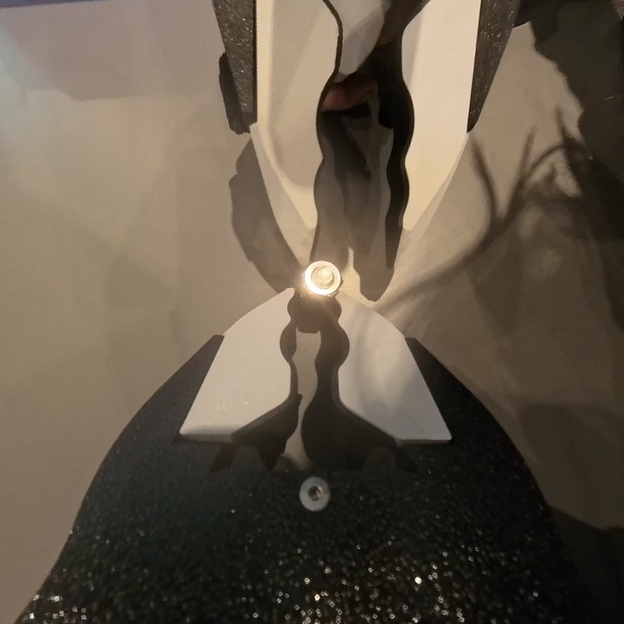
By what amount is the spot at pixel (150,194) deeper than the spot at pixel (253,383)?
84 mm.
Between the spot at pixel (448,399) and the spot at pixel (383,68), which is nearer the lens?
The spot at pixel (448,399).
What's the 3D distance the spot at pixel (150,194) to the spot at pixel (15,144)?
96 mm.
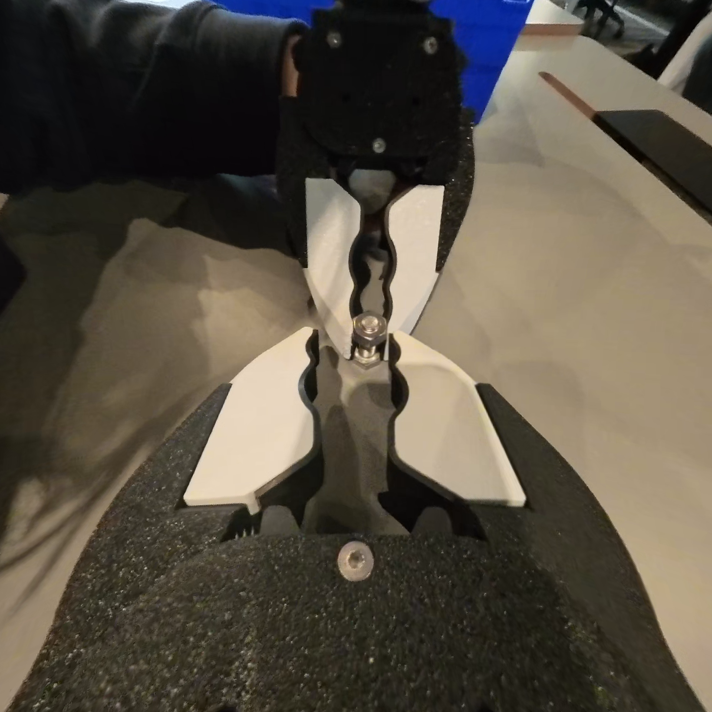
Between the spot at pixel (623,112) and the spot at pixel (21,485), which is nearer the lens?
The spot at pixel (21,485).
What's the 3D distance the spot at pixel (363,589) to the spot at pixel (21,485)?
181 mm.
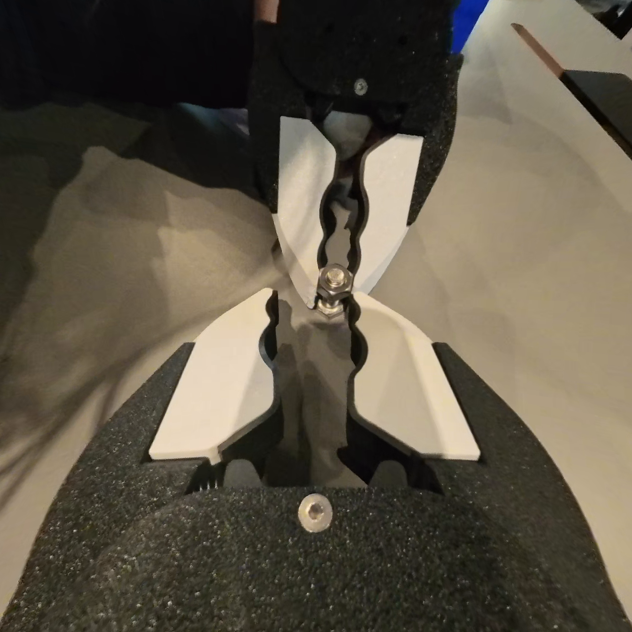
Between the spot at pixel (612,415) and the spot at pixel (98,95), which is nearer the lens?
The spot at pixel (612,415).
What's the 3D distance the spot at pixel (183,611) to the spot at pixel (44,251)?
206 mm.
